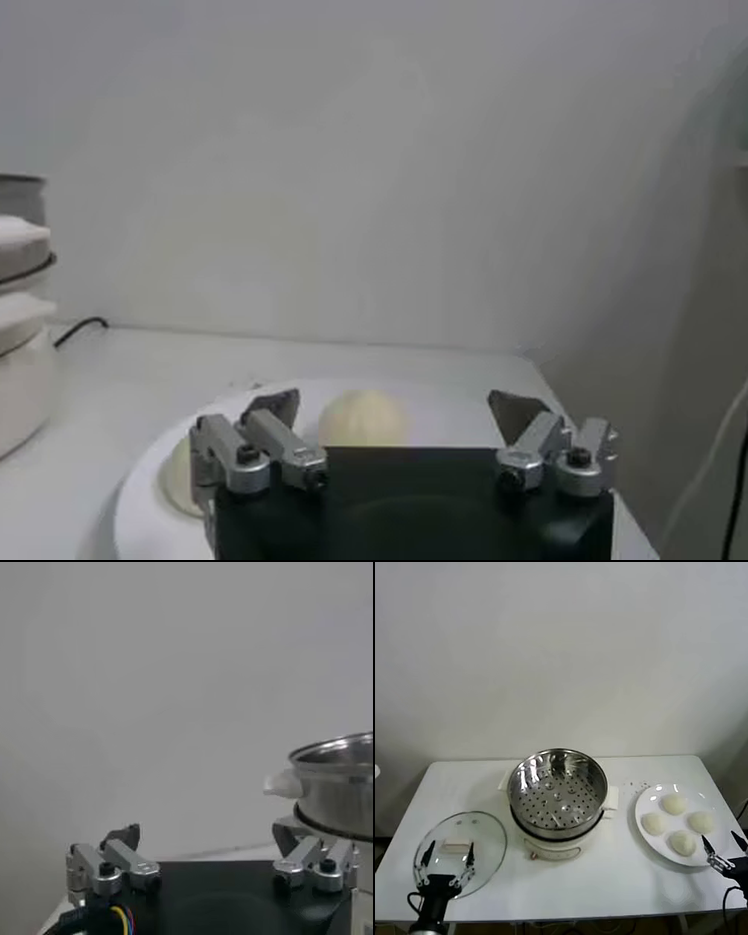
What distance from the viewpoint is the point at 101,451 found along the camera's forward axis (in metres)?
0.434

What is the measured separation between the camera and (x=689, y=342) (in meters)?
0.654

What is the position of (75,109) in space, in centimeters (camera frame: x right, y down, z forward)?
(-40.3, -22.9, 66.8)

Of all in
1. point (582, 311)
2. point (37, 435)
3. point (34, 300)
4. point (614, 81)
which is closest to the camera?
point (34, 300)

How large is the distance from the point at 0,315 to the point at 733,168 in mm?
763

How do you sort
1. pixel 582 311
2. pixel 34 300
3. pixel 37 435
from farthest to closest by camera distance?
pixel 582 311, pixel 37 435, pixel 34 300

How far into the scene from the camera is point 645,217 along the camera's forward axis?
24.56 inches

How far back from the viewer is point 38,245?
1.302 ft

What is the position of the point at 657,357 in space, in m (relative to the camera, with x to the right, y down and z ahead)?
(0.378, 0.103, 0.662)

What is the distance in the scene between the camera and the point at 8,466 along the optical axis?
40.2 cm

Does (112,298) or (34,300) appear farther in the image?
(112,298)

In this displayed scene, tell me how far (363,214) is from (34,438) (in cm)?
42.2

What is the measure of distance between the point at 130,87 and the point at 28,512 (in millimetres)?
520

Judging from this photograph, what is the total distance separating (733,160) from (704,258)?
0.398 feet

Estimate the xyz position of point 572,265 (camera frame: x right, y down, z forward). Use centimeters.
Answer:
(25.7, -1.9, 64.7)

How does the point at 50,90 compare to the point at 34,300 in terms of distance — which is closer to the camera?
the point at 34,300

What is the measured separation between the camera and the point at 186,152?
65.8cm

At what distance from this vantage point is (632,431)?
2.271 feet

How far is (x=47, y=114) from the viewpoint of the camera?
67.5cm

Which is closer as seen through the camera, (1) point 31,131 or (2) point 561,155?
(2) point 561,155

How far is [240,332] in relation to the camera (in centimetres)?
70.9

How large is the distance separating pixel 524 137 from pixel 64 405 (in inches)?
23.43

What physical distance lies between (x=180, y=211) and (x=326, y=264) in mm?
212
